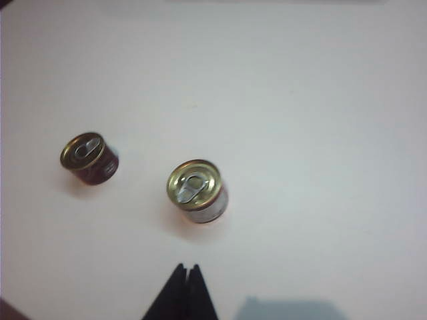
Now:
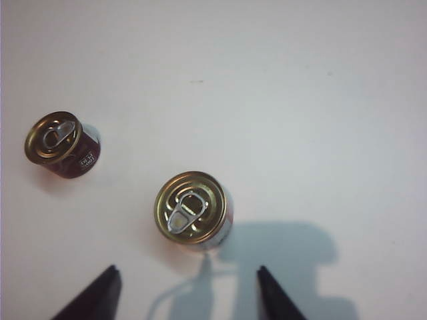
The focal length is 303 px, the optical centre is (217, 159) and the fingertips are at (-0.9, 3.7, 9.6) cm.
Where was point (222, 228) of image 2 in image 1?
[219, 198]
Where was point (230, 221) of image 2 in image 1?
[226, 196]
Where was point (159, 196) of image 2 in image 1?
[170, 178]
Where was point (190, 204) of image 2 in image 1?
[194, 182]
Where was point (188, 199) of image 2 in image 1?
[192, 179]
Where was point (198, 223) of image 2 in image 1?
[200, 194]
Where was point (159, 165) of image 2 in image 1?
[168, 167]
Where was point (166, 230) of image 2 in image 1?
[176, 201]
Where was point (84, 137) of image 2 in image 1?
[107, 149]
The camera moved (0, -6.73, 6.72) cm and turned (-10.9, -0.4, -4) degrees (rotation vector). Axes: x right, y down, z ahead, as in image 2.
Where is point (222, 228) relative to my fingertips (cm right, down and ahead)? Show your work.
In image 1: (219, 198)
Lens distortion: small
Corrected for the turn = (219, 198) rotated by (10.9, 0.4, 4) degrees = (220, 140)
Shift in y = 140 − 228 = -88 px
Pixels from centre = 140 − 159 = -19 px
Depth = (focal length × move down − pixels from centre × move ahead) / shift = (303 × (-6.73) − (-19) × 6.72) / (-88) = (-2039.19 − (-127.68)) / (-88) = -1911.51 / (-88) = 21.7 cm
Right of the camera = (x − centre x) × depth / focal length = (222 − 217) × 21.7 / 303 = 0.4 cm
Down from the camera = (y − centre y) × depth / focal length = (228 − 159) × 21.7 / 303 = 4.9 cm
Offset = (right, down, depth) − fingertips = (0.4, 4.9, 21.7) − (-0.9, 3.7, 9.6) = (1.3, 1.2, 12.1) cm
Between the fingers? no
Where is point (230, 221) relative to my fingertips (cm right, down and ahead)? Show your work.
In image 1: (226, 196)
Lens distortion: small
Corrected for the turn = (226, 196) rotated by (10.9, 0.4, 4) degrees = (227, 139)
Shift in y = 139 − 221 = -82 px
Pixels from centre = 139 − 159 = -20 px
Depth = (focal length × move down − pixels from centre × move ahead) / shift = (303 × (-6.73) − (-20) × 6.72) / (-82) = (-2039.19 − (-134.4)) / (-82) = -1904.79 / (-82) = 23.2 cm
Right of the camera = (x − centre x) × depth / focal length = (230 − 217) × 23.2 / 303 = 1.0 cm
Down from the camera = (y − centre y) × depth / focal length = (221 − 159) × 23.2 / 303 = 4.7 cm
Offset = (right, down, depth) − fingertips = (1.0, 4.7, 23.2) − (-0.9, 3.7, 9.6) = (1.9, 1.0, 13.6) cm
Between the fingers? no
